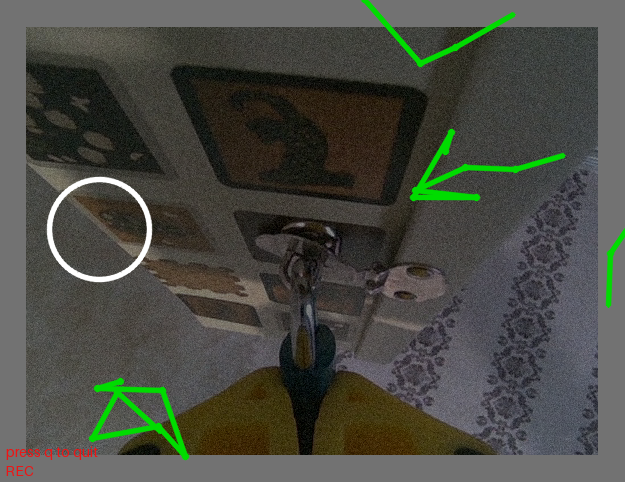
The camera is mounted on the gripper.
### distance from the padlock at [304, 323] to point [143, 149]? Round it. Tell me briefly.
Looks like 4 cm.

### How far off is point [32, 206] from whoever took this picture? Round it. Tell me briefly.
Roughly 12 cm from the viewpoint.

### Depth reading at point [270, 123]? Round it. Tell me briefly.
6 cm from the camera.

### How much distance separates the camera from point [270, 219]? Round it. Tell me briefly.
Estimated at 8 cm.

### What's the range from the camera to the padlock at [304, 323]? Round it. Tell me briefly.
Maybe 8 cm.

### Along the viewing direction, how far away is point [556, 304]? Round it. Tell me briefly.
Depth: 68 cm.

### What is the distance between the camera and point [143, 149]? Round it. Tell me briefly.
Roughly 7 cm from the viewpoint.

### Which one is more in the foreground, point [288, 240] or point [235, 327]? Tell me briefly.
Point [288, 240] is closer to the camera.

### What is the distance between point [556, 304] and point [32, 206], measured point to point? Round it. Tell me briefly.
Roughly 72 cm.

